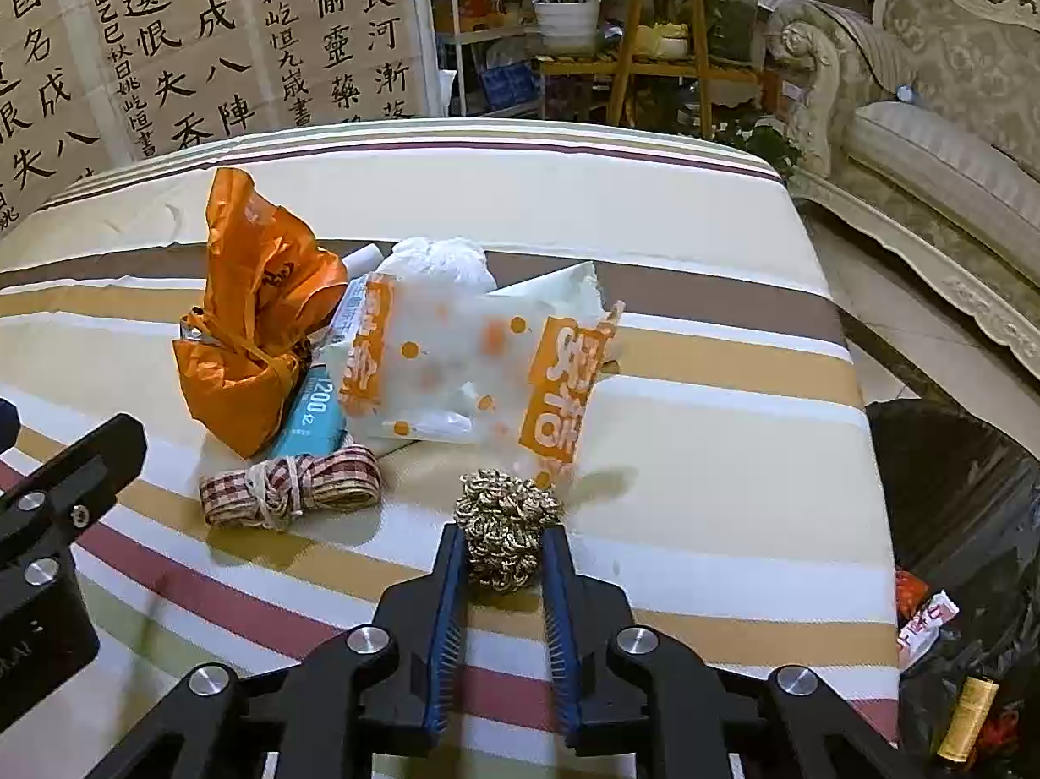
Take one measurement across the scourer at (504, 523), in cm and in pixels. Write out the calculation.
Physical size ~ 2.9 cm
Edge pixels: (485, 588), (518, 476)
Size in pixels = sqrt((518 - 485)**2 + (588 - 476)**2) = 117 px
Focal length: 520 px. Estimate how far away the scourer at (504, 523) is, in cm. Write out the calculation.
Depth = focal length * physical size / size in pixels = 520 * 2.9 / 117 = 12.9 cm
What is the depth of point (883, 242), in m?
1.132
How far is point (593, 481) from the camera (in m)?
0.142
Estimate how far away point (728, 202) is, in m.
0.242
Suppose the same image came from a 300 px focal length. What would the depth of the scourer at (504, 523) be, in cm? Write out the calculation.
Depth = focal length * physical size / size in pixels = 300 * 2.9 / 117 = 7.4 cm
